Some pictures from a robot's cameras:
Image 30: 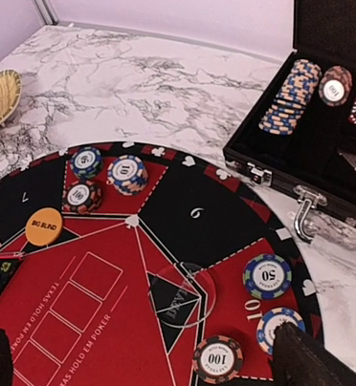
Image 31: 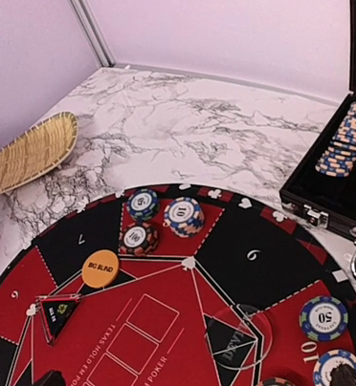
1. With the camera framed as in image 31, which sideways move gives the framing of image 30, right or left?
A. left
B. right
B
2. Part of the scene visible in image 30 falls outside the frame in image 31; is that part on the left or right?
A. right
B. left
A
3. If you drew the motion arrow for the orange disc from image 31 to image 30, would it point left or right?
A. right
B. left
B
